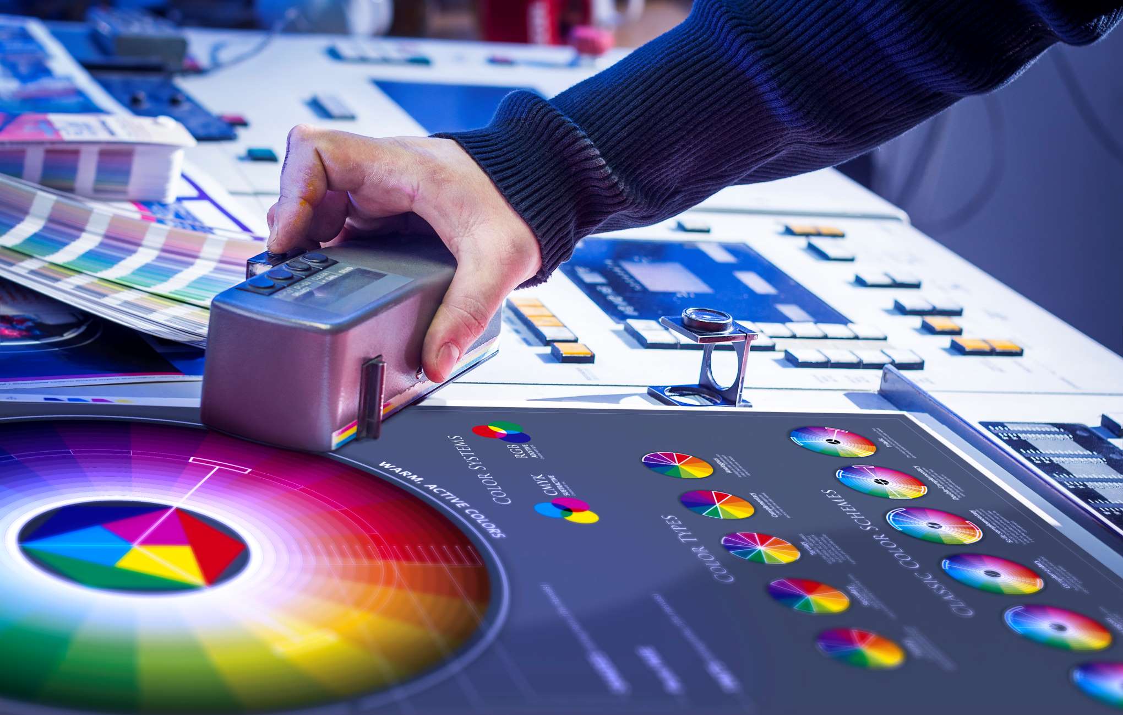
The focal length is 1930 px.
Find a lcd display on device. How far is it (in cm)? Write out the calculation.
Position in the image: (683, 281)
Endpoints: (562, 265), (847, 319)
Size in the image = sqrt((847 - 562)^2 + (319 - 265)^2) = 290 px
Actual size: about 22.0 cm
Depth = focal length * actual size / size in the image = 1930 * 22.0 / 290 = 146.4 cm
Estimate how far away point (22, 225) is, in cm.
128.5
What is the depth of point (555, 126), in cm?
118.6
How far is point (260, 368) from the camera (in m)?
1.038
